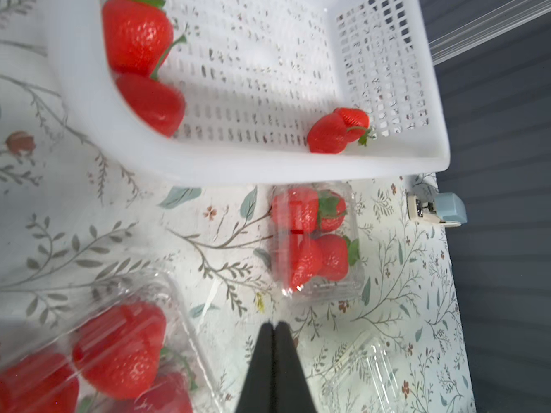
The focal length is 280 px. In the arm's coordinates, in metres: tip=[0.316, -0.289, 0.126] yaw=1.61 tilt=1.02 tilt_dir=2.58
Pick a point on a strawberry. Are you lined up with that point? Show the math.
Strawberry: at (117, 348)
Spot straight below the gripper: (168, 313)
Gap right in the picture ≈ -0.026 m
Gap up in the picture ≈ -0.012 m
Picture right, in the arm's axes = (cos(yaw), sin(yaw)) = (cos(1.61), sin(1.61)) = (-0.039, 0.999)
Picture up, in the arm's axes = (-sin(yaw), cos(yaw)) = (-0.999, -0.039)
Move = gap right · picture right + gap up · picture up = -0.026 · (-0.039, 0.999) + (-0.012) · (-0.999, -0.039) = (0.013, -0.026) m
Target = tip + move = (0.316, -0.289) + (0.013, -0.026) = (0.329, -0.315) m
Length of the move = √(0.013² + (-0.026)²) = 0.029 m
Lined up (within 0.02 m)? 0.029 ≥ 0.02, so no
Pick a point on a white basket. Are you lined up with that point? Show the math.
White basket: at (296, 8)
Spot straight below the gripper: (168, 313)
Gap right in the picture ≈ 0.125 m
Gap up in the picture ≈ 0.302 m
Picture right, in the arm's axes = (cos(yaw), sin(yaw)) = (cos(1.61), sin(1.61)) = (-0.039, 0.999)
Picture up, in the arm's axes = (-sin(yaw), cos(yaw)) = (-0.999, -0.039)
Move = gap right · picture right + gap up · picture up = 0.125 · (-0.039, 0.999) + 0.302 · (-0.999, -0.039) = (-0.307, 0.113) m
Target = tip + move = (0.316, -0.289) + (-0.307, 0.113) = (0.009, -0.176) m
Length of the move = √((-0.307)² + 0.113²) = 0.327 m
Lined up (within 0.02 m)? 0.327 ≥ 0.02, so no
